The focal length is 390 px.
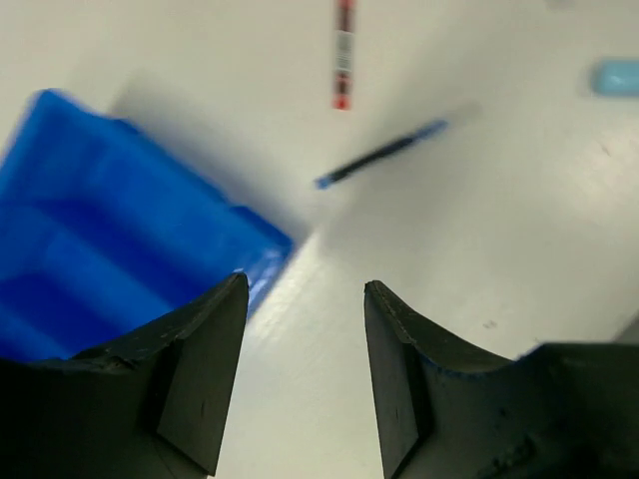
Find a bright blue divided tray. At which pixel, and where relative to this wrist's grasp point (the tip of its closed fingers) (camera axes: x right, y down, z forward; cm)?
[100,230], offset (-19.2, -2.8, 20.3)

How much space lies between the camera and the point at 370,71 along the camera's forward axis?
318 millimetres

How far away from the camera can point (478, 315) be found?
13.07 inches

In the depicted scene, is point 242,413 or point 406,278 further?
point 242,413

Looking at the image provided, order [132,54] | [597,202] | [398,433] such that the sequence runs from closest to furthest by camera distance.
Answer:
[398,433]
[597,202]
[132,54]

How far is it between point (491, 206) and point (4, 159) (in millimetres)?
367

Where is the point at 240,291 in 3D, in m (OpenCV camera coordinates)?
(-0.028, 0.017, 0.141)

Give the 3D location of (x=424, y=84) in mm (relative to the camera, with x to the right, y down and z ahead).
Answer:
(85, -128, 315)

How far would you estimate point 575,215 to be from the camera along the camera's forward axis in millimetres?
314

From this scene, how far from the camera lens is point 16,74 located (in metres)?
0.350

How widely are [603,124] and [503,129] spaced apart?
0.076m

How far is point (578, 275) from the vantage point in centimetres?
32.0

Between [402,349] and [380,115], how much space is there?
10.76 inches

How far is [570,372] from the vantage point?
3.3 centimetres

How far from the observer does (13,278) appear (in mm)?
332

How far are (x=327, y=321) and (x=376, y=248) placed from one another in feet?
0.254

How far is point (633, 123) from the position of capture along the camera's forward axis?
302 millimetres

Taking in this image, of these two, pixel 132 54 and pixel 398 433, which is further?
pixel 132 54
